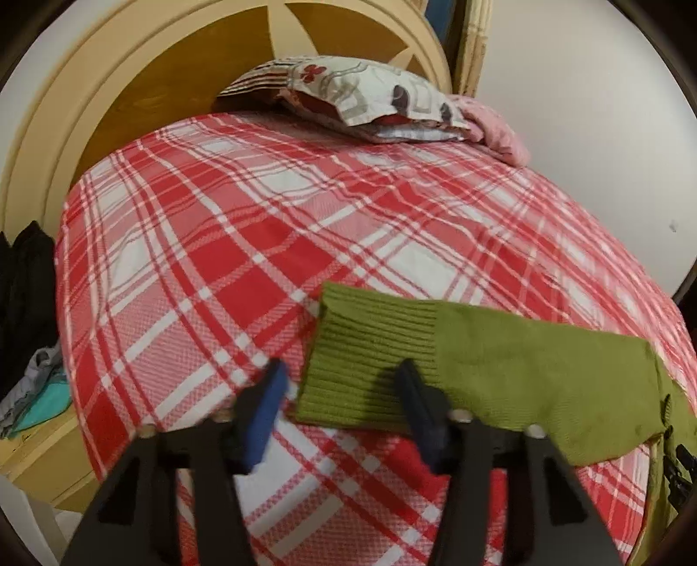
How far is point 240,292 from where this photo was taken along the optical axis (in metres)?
0.15

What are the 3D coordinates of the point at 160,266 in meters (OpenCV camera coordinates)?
(-0.123, -0.020, 0.152)

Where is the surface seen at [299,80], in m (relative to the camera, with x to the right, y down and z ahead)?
(-0.070, -0.363, 0.336)

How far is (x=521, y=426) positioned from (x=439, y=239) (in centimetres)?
16.1

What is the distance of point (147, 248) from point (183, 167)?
155 mm

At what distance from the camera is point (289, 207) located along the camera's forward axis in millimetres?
208

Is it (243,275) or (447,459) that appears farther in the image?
(243,275)

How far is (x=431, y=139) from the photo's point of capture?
1.810 ft

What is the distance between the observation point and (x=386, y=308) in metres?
0.14

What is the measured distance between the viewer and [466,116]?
71.4 centimetres

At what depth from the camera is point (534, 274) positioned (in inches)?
8.44

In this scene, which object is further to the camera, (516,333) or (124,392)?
(516,333)

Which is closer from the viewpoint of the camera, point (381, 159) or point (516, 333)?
point (516, 333)

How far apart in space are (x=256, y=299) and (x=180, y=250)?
0.246 ft

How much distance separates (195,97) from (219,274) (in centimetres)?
52.0

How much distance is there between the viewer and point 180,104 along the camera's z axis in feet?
1.21

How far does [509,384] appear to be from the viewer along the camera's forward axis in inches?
4.80

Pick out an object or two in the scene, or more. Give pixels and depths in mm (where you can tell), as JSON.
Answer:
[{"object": "round cream headboard", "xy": [131, 87]}, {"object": "pink cloth", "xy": [496, 130], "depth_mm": 692}, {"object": "patterned pillow", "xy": [369, 100], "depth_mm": 289}]
